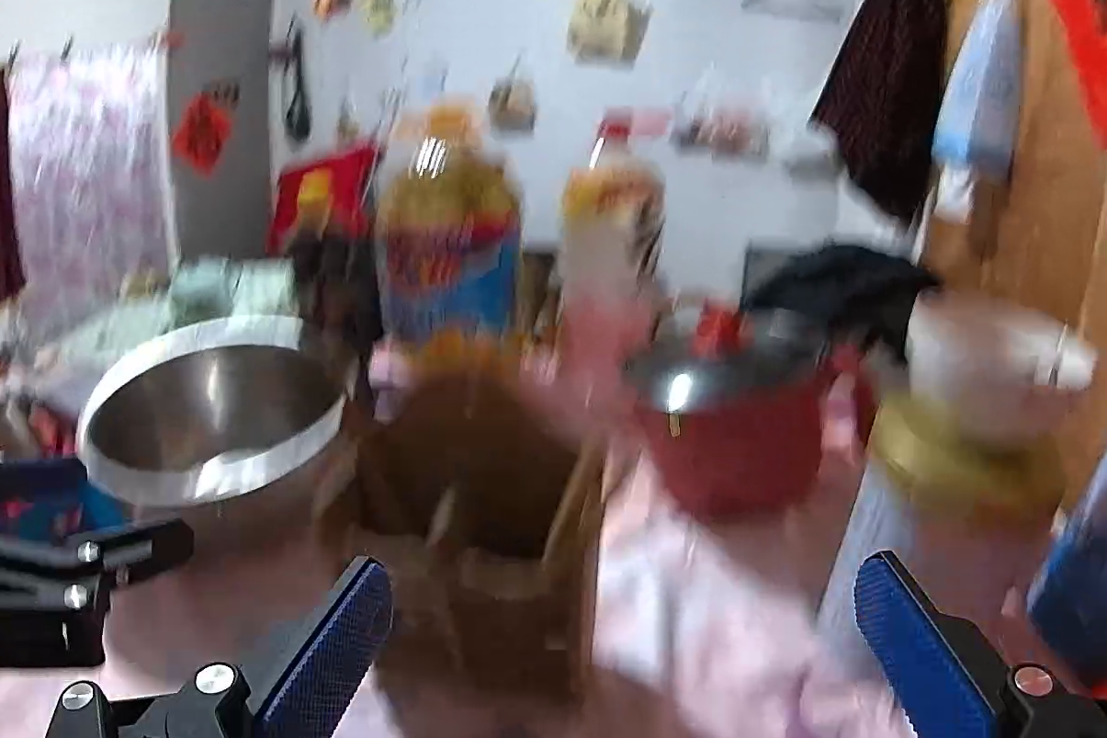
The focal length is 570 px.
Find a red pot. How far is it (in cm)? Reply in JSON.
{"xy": [731, 394], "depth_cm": 39.8}
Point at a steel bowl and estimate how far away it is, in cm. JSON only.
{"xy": [216, 423], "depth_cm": 48.2}
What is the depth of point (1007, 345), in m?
0.299
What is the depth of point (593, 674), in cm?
33.2
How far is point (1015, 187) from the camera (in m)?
0.651
